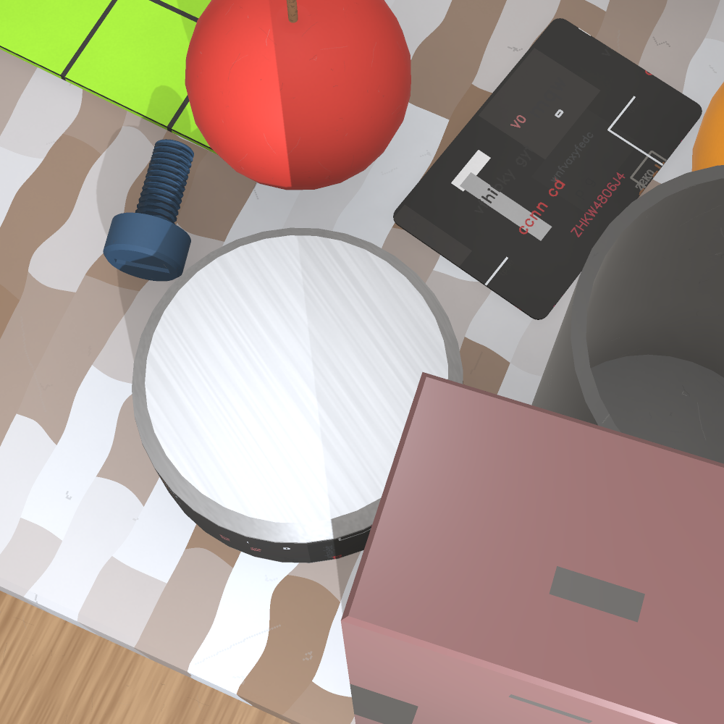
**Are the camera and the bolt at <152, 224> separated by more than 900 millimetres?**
no

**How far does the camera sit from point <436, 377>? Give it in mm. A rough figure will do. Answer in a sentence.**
Along the camera's viewing axis, point <436, 377> is 195 millimetres out.

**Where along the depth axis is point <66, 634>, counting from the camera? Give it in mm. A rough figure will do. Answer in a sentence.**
The z-distance from the camera to point <66, 634> is 1280 millimetres.

